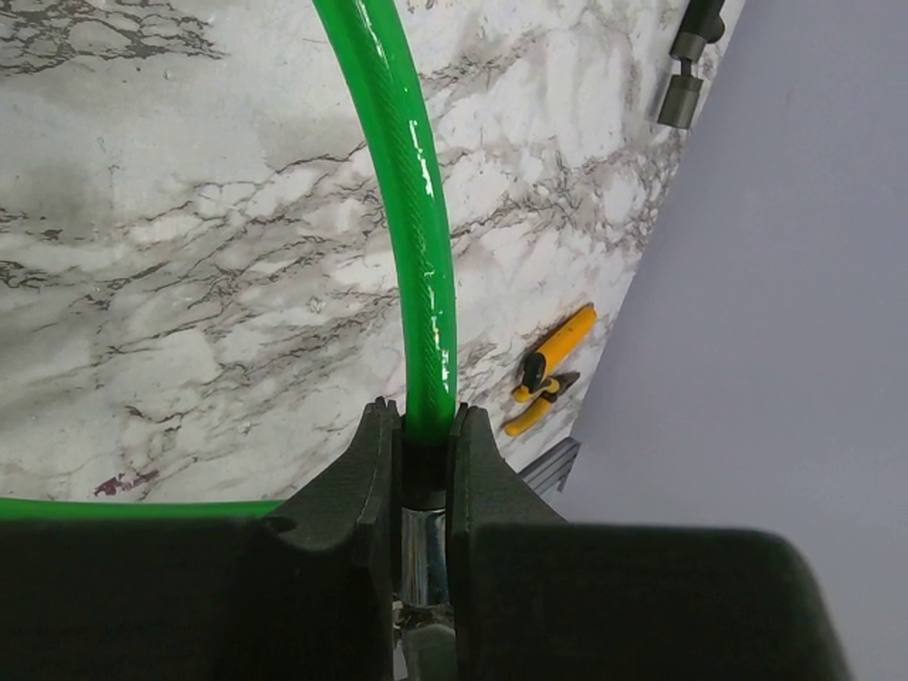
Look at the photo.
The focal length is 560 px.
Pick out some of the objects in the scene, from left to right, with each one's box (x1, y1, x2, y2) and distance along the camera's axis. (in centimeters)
1. yellow utility knife: [504, 372, 580, 437]; 58.4 cm
2. yellow pliers: [505, 304, 597, 437]; 50.2 cm
3. yellow utility knife: [512, 305, 597, 403]; 50.2 cm
4. dark metal tool: [657, 0, 725, 129]; 44.5 cm

